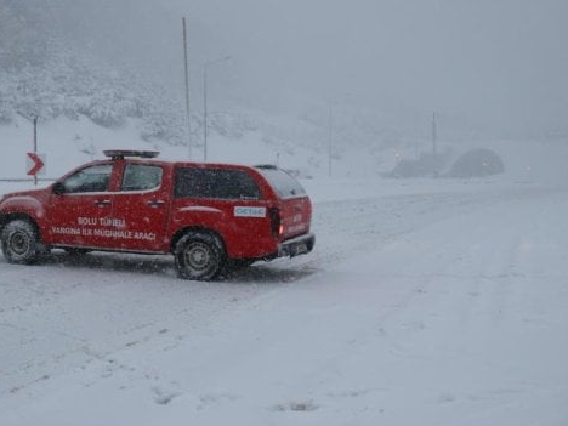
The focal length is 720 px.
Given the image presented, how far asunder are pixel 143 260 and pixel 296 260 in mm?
2650

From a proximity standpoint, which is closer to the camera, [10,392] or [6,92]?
[10,392]

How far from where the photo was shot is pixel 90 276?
10309 mm

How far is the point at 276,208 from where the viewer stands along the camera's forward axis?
9.95 metres

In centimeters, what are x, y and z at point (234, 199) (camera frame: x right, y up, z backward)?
(-70, 19, -1015)

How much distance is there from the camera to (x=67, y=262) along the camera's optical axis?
11.5 meters

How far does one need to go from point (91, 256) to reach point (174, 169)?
9.43 feet

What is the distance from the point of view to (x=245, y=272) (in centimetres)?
1123

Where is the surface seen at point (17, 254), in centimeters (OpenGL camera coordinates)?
(-418, -65, -1113)

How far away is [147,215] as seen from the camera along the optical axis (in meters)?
10.4

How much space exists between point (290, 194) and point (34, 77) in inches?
2228

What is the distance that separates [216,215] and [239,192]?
1.52ft

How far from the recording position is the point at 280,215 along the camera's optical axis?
997 cm

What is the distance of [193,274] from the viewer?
1019cm

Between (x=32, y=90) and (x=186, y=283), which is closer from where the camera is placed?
(x=186, y=283)

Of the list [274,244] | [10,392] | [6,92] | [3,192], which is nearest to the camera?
[10,392]

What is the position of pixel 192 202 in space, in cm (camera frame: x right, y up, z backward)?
(-132, 16, -1028)

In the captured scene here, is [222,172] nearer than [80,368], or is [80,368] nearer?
[80,368]

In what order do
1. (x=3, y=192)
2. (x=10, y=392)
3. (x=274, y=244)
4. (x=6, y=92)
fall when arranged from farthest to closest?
(x=6, y=92) > (x=3, y=192) > (x=274, y=244) > (x=10, y=392)

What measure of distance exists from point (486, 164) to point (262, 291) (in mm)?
72303

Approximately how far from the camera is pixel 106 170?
10.9 meters

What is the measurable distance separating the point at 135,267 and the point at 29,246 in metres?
1.65

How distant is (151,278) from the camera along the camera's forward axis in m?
10.3
